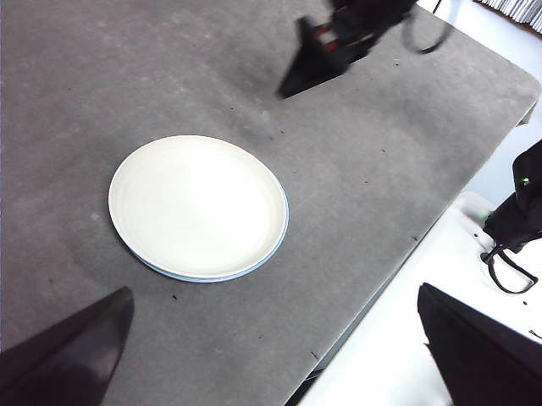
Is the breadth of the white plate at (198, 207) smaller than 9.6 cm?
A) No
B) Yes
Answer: A)
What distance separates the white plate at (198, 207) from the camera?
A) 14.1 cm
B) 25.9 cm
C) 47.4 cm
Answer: C)
